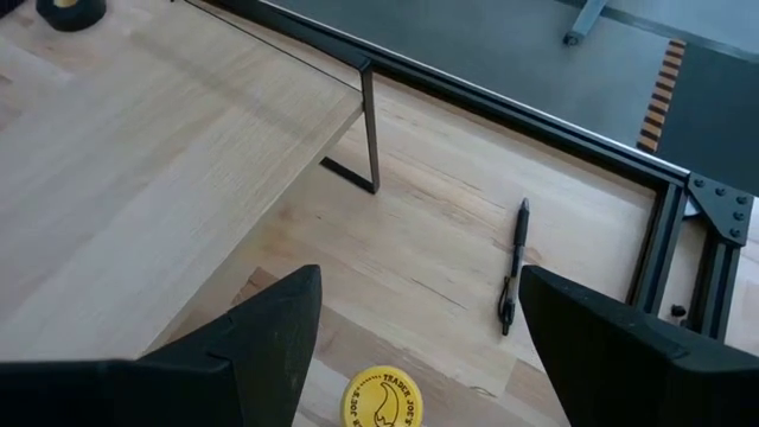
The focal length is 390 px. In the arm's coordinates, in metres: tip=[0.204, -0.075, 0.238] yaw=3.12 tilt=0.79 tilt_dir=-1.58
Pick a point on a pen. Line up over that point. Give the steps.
Pen: pixel (506, 298)
Going straight down, the gripper lands at: (403, 355)
Offset right in the picture: about 0.097 m
Offset up in the picture: about 0.050 m
Picture right, in the arm's axes = (cos(yaw), sin(yaw)) = (cos(3.12), sin(3.12)) = (-1.000, 0.022)
Picture up, in the arm's axes = (-sin(yaw), cos(yaw)) = (-0.022, -1.000)
Move = offset right * picture right + offset up * picture up = 0.097 * (-1.000, 0.022) + 0.050 * (-0.022, -1.000) = (-0.098, -0.048) m
Target = tip + move = (0.204, -0.075) + (-0.098, -0.048) = (0.106, -0.123) m
Distance to move = sqrt((-0.098)^2 + (-0.048)^2) = 0.109 m
Lined up already (within 0.02 m)? 0.109 >= 0.02, so no
